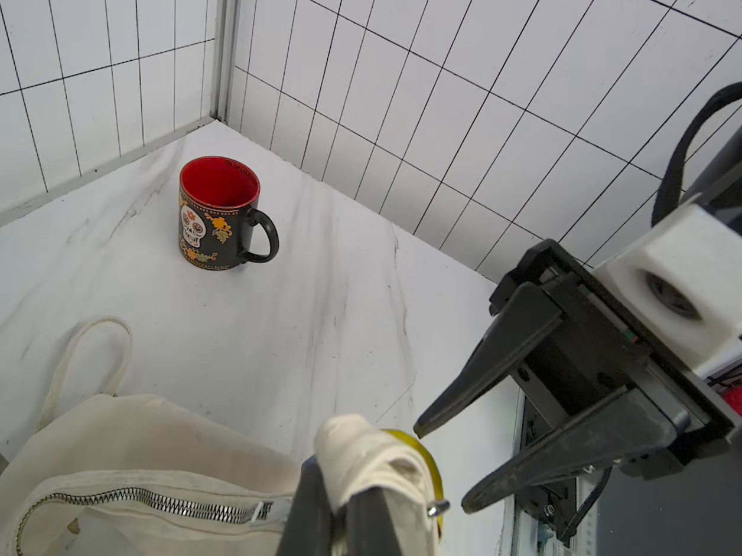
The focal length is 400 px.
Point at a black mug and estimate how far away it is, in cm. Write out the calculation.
Position in the image: (222, 214)
Edges: (179, 213), (262, 213)
Span in the image = 262 - 179 = 83 px
Physical span: about 10.2 cm
Depth = focal length * physical span / span in the image = 400 * 10.2 / 83 = 49.2 cm
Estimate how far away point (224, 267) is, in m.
0.550
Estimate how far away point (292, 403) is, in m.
0.463
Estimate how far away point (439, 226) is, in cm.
75.6
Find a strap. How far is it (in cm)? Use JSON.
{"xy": [104, 320], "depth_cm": 45.8}
